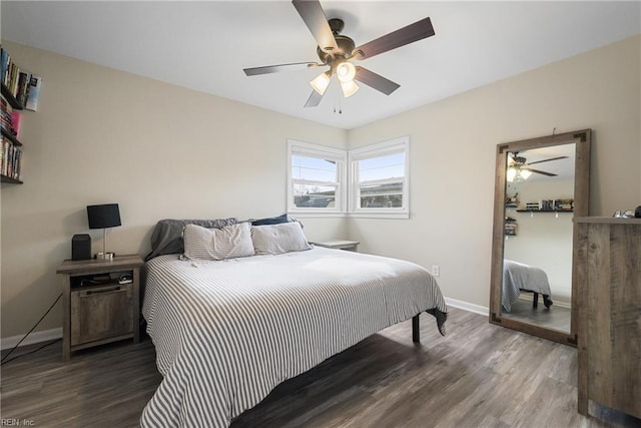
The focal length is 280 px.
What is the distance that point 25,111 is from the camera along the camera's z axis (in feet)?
7.52

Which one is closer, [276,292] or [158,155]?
[276,292]

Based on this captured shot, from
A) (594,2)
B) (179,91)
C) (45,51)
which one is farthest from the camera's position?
(179,91)

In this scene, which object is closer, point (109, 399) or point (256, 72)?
point (109, 399)

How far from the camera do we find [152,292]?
211cm

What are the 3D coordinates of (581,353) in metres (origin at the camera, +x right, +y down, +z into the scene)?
(1.52, 0.81, 1.61)

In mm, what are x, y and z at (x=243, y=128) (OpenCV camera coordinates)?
(-971, -1079, 3502)

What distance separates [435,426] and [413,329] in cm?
96

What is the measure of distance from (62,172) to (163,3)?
1.72 m

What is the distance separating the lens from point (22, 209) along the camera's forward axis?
229 centimetres

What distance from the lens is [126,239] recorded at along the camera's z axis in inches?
107

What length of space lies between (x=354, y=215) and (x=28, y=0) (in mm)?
3893

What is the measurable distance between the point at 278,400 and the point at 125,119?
9.34 feet

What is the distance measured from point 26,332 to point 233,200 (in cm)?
212

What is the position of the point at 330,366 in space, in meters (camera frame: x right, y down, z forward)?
(0.07, 1.11, 2.02)

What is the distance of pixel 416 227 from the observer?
11.9ft

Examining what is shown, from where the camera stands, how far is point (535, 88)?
263 centimetres

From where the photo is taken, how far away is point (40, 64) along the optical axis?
2.34m

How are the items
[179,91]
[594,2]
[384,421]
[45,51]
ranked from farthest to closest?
[179,91] → [45,51] → [594,2] → [384,421]

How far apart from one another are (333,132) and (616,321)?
3.75 metres

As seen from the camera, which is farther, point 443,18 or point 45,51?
point 45,51

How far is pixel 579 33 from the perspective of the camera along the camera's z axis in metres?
2.10

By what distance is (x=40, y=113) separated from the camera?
235cm
